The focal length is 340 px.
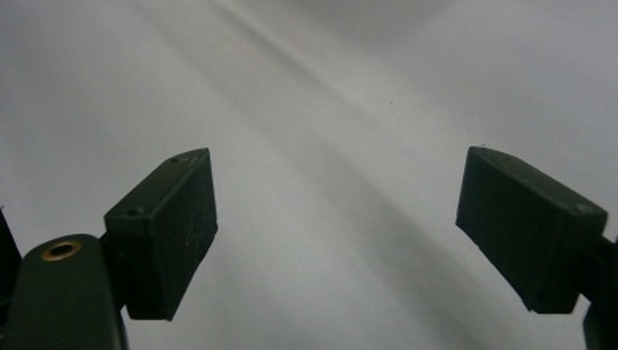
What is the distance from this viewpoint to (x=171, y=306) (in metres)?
0.08

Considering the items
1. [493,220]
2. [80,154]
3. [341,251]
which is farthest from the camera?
[80,154]

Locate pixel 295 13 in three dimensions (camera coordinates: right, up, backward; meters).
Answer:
(-0.008, 0.100, -0.211)

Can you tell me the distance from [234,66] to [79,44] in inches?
5.17

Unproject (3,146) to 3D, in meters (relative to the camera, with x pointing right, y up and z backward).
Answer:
(-0.193, 0.018, -0.216)

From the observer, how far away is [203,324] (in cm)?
14.3

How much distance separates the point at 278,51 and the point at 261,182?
84mm

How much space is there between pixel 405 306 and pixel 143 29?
0.788 feet

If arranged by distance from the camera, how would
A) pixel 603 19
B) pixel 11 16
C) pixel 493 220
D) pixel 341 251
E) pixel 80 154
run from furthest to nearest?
pixel 11 16
pixel 80 154
pixel 603 19
pixel 341 251
pixel 493 220

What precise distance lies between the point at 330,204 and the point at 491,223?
76 mm

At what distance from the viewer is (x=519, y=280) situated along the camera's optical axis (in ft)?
0.26

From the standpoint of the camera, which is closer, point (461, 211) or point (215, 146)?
point (461, 211)

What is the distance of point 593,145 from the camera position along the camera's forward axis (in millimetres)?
140

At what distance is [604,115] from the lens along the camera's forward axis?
144mm

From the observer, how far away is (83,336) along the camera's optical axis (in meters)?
0.05

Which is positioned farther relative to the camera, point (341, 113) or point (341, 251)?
point (341, 113)

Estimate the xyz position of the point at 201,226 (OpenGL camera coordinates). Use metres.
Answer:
(-0.029, -0.014, -0.093)

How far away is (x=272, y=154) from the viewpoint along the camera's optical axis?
6.74 inches

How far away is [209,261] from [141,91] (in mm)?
121

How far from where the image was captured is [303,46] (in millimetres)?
198

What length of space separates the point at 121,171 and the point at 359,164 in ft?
0.43

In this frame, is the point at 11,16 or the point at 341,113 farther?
the point at 11,16

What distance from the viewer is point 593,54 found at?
0.16 metres
